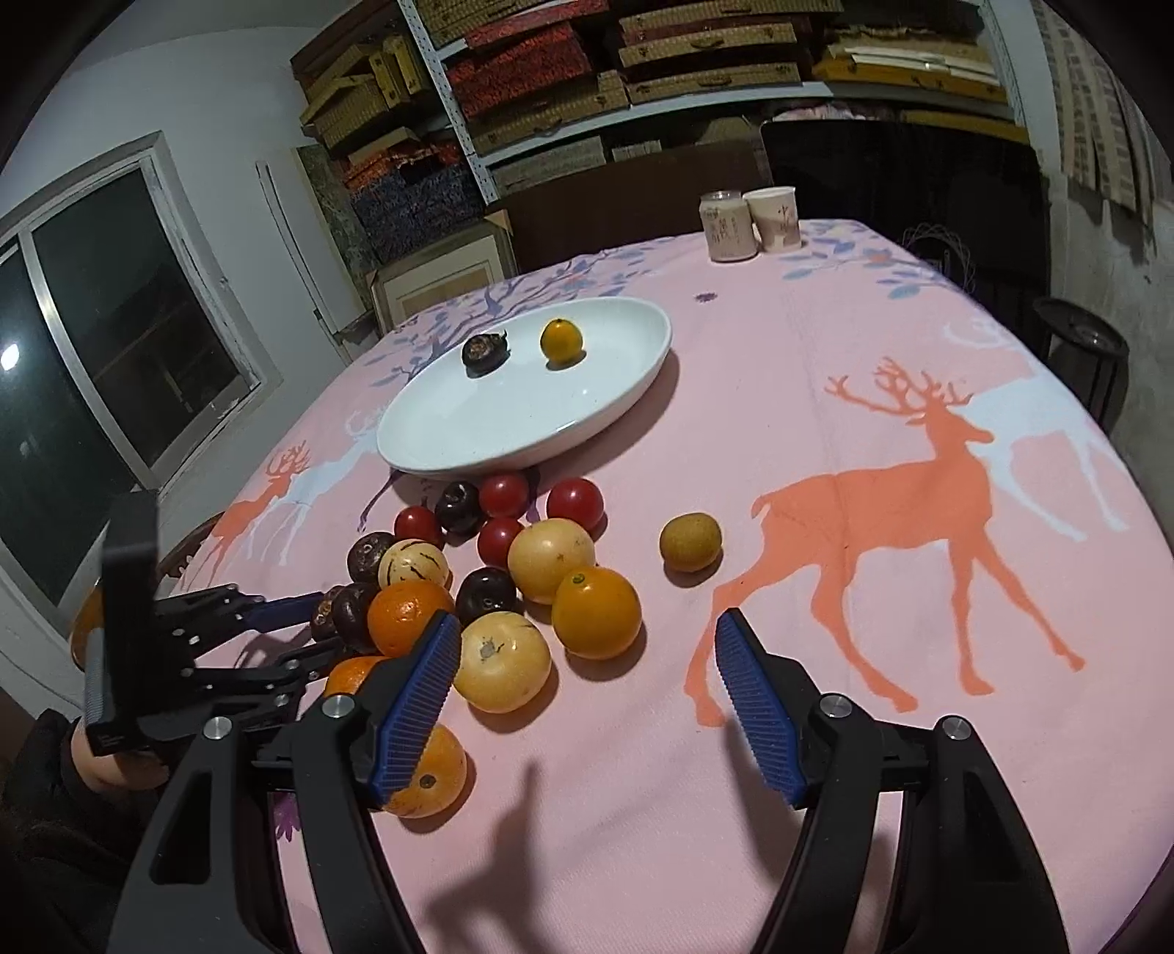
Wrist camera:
Horizontal move in the image needed to bring the brownish-yellow fruit at pixel (690, 538) to the orange fruit at pixel (401, 610): left.
For it to be horizontally centred in the picture, the smooth orange at pixel (352, 671) would have to travel to the right.
